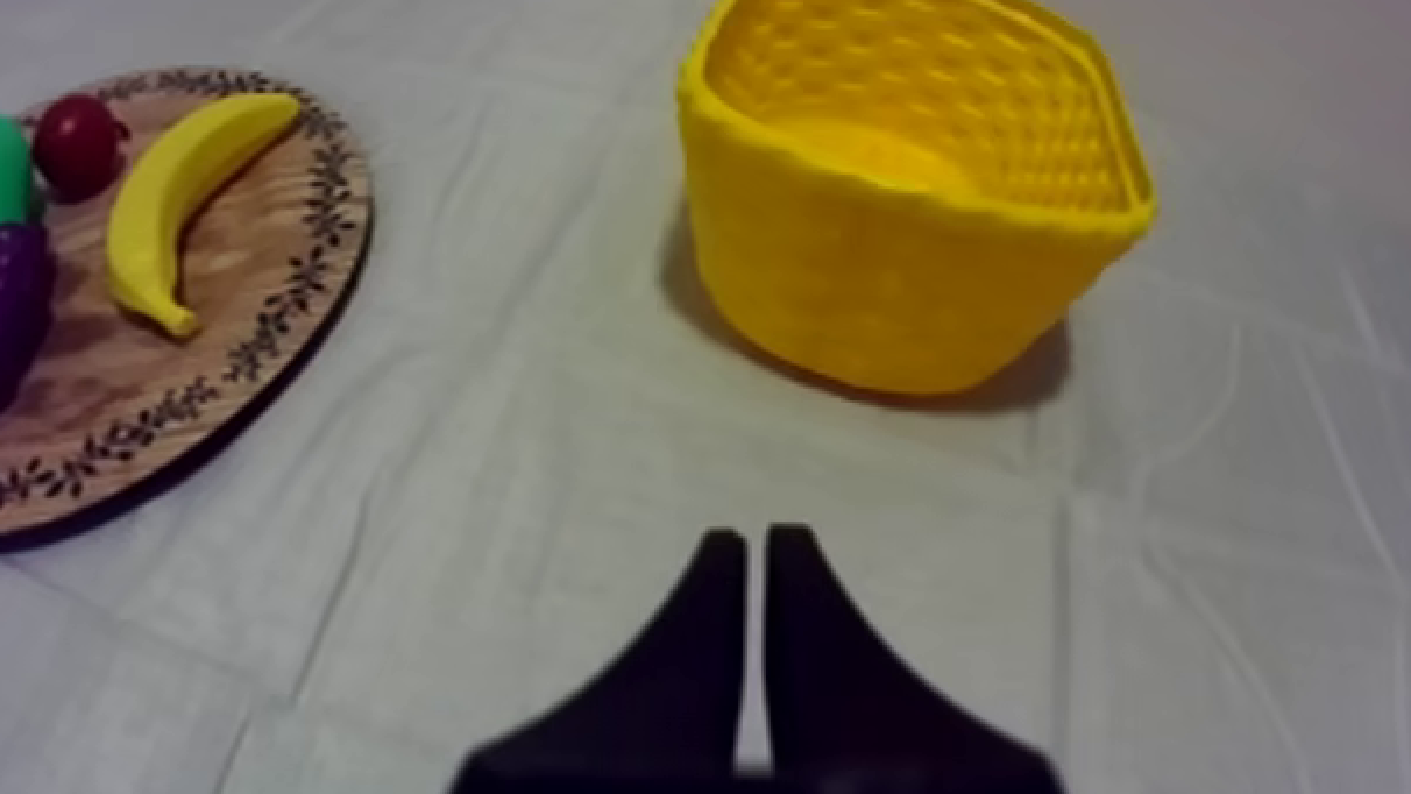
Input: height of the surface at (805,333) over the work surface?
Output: 0.028 meters
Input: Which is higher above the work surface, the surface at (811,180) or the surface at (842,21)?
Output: the surface at (811,180)
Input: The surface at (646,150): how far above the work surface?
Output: 0.000 meters
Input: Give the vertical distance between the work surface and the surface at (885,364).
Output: 0.023 meters
